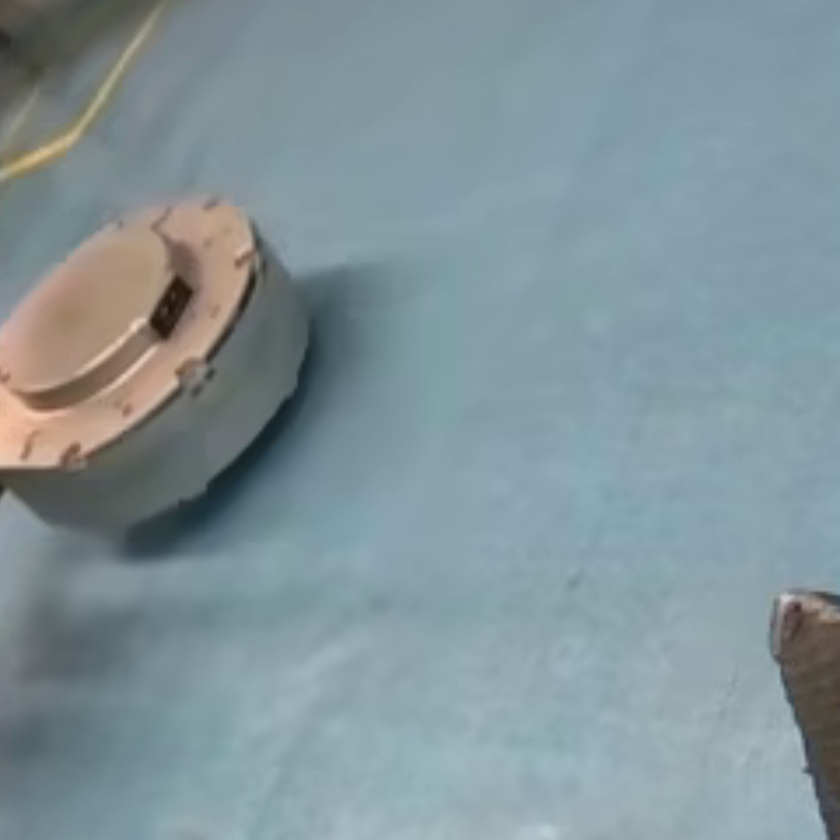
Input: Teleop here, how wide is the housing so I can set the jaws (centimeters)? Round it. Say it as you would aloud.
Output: Nine centimetres
